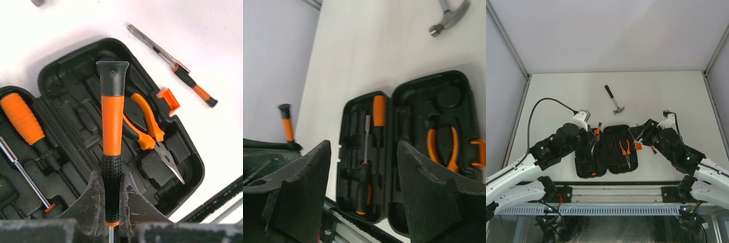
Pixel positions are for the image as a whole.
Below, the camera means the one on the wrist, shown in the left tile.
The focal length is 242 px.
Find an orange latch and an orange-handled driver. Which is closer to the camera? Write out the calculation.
Orange latch: at (168, 100), depth ≈ 38.7 cm
Orange-handled driver: at (23, 117), depth ≈ 28.2 cm
Comparison: 28.2 < 38.7
Answer: orange-handled driver
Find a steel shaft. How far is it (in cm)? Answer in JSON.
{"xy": [23, 173], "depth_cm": 28.3}
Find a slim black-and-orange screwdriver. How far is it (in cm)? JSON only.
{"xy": [112, 117], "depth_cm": 12.2}
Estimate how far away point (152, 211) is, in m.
0.088
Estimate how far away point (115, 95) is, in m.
0.118
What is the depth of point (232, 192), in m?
0.413
